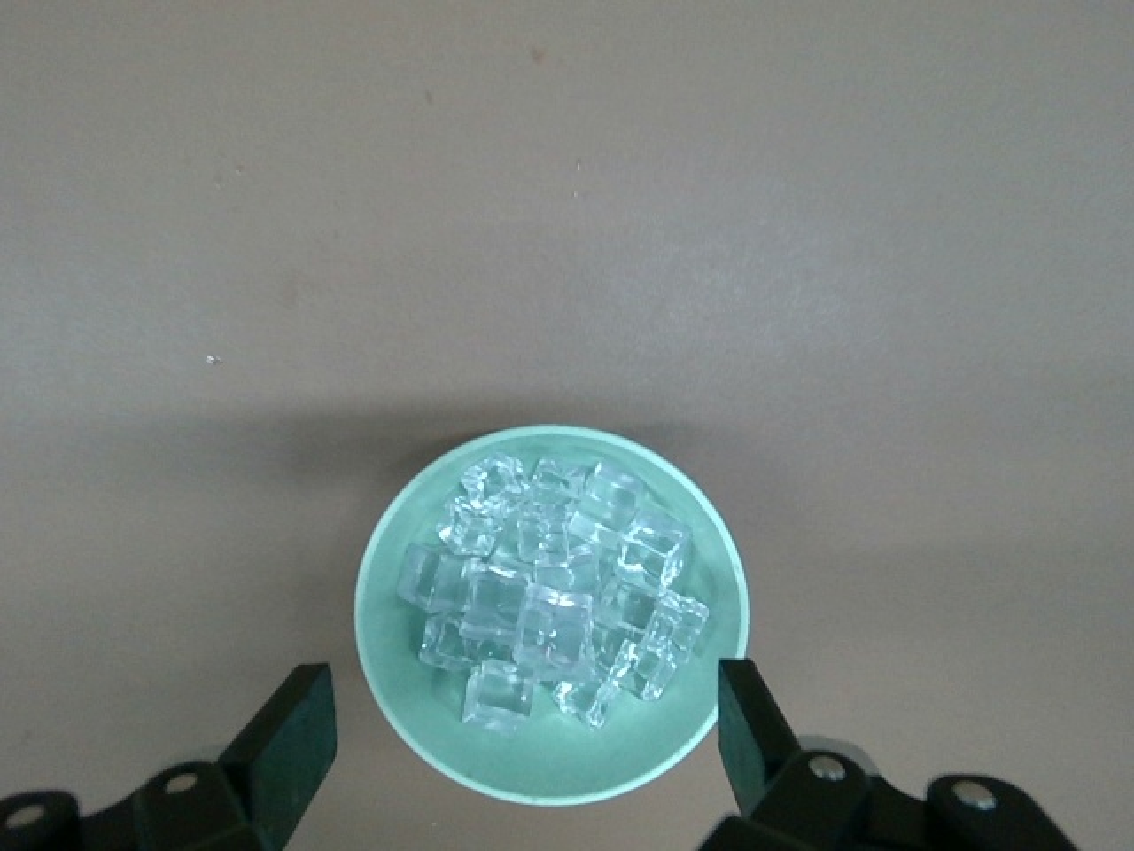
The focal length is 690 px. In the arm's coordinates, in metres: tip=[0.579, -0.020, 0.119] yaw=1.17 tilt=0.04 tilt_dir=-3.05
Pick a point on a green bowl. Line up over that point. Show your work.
Green bowl: pixel (557, 763)
Going straight down, the gripper lands at: (545, 565)
Gap right in the image ≈ 0.004 m
Gap up in the image ≈ -0.074 m
Image right, in the arm's axes = (cos(yaw), sin(yaw)) = (cos(1.17), sin(1.17)) = (0.390, 0.921)
Image up, in the arm's axes = (-sin(yaw), cos(yaw)) = (-0.921, 0.390)
Move = gap right × image right + gap up × image up = 0.004 × (0.390, 0.921) + (-0.074) × (-0.921, 0.390) = (0.070, -0.025) m
Target = tip + move = (0.579, -0.020) + (0.070, -0.025) = (0.649, -0.045) m
Distance to move = √(0.070² + (-0.025)²) = 0.074 m
Lined up to begin with (within 0.02 m)? 0.074 ≥ 0.02, so no
